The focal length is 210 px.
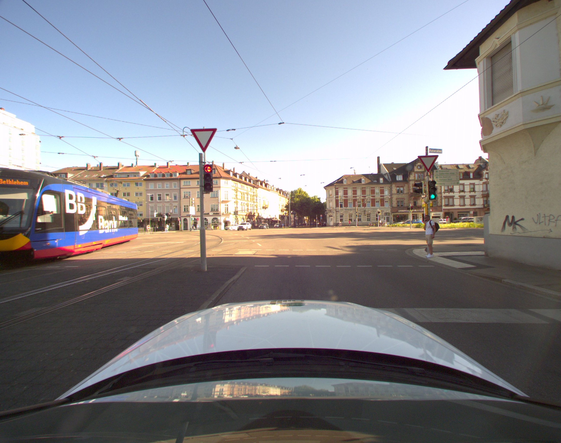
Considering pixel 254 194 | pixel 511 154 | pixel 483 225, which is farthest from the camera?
pixel 254 194

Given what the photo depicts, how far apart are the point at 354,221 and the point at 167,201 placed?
2046 inches

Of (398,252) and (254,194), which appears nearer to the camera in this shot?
(398,252)

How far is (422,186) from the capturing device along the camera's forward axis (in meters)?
8.97

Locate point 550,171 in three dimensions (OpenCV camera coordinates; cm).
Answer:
(734, -132, 579)

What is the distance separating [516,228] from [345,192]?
52.3 meters

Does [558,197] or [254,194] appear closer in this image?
[558,197]

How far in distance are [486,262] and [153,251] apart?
1413 centimetres

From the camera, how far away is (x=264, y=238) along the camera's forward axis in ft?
60.0

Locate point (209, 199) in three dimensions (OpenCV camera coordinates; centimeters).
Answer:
(-2075, -562, 5811)

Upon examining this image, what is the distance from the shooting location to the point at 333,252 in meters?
9.69

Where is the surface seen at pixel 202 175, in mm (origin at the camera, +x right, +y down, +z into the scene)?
(-2481, -1329, 6388)

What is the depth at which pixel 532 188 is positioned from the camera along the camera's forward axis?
6.21m

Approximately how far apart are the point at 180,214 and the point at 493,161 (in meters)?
62.3

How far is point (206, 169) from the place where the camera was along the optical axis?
6.28m

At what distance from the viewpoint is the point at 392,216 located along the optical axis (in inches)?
2249

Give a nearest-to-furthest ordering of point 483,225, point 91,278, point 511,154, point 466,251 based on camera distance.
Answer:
point 91,278, point 511,154, point 483,225, point 466,251

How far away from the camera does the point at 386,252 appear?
9.82 m

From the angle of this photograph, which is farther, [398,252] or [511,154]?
[398,252]

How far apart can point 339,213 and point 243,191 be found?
3042cm

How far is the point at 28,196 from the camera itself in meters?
7.45

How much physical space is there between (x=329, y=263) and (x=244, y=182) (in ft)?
205

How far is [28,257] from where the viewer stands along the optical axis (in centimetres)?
773
